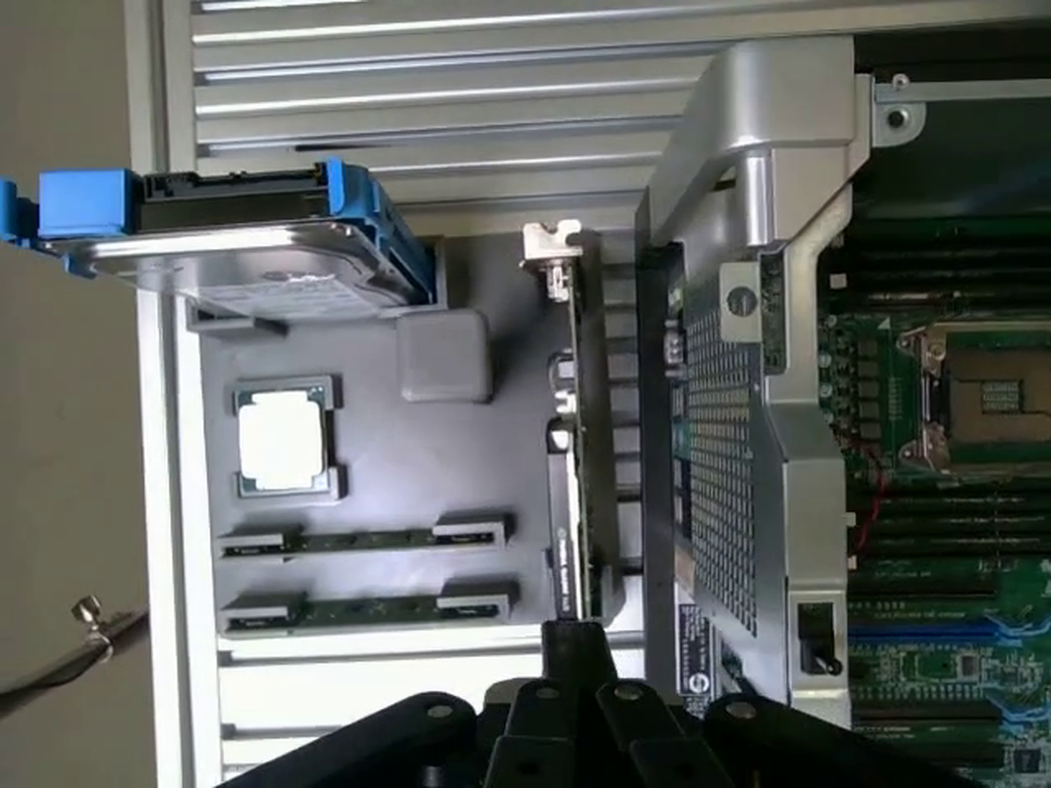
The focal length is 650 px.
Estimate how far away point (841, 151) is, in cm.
18.1
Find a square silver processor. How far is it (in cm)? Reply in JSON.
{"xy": [283, 414], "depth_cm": 33.1}
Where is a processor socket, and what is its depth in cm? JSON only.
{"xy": [982, 386], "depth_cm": 32.4}
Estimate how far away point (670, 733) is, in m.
0.09
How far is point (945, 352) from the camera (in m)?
0.32
